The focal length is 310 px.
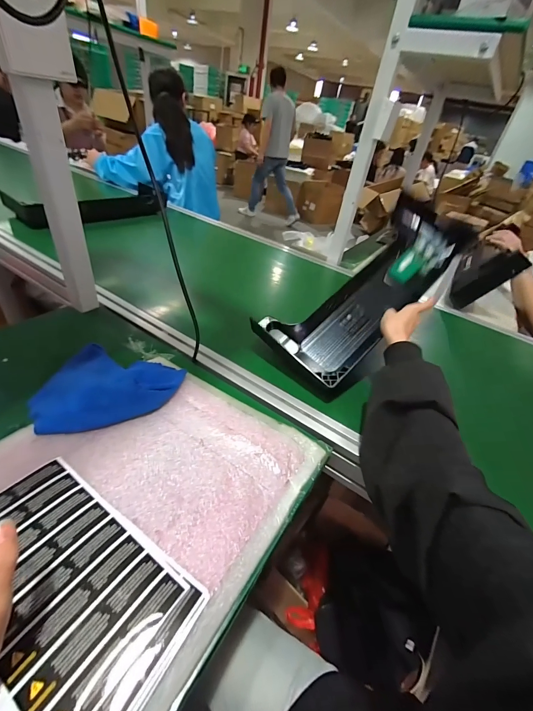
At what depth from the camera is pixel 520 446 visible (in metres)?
1.040

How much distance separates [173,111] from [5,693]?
1681 mm

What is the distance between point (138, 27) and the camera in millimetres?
1645

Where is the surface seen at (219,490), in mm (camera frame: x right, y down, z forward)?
(-58, 166, 374)

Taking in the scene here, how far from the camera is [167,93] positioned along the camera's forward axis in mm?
1311

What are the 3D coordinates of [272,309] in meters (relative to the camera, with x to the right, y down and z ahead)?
(0.039, -0.322, 2.157)

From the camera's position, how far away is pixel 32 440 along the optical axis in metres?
0.385

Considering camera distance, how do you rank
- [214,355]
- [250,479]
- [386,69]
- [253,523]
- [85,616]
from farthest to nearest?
[386,69], [214,355], [250,479], [253,523], [85,616]

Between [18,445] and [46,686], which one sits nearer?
[46,686]

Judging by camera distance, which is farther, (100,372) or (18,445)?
(100,372)

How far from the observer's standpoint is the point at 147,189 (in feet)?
4.107

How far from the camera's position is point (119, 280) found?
103.5cm

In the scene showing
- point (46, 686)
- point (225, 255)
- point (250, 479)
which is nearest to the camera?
point (46, 686)

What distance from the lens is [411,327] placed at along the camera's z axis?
523mm

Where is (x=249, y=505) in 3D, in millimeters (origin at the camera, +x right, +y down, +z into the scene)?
(-20, 179, 366)

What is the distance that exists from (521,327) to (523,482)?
0.539m

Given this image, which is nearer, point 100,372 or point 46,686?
point 46,686

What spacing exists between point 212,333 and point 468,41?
1.573m

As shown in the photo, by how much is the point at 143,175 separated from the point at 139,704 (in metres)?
1.594

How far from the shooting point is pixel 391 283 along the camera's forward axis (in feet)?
2.212

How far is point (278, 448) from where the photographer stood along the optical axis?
1.410ft

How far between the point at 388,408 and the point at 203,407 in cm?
27.0

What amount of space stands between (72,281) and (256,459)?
1.631 feet
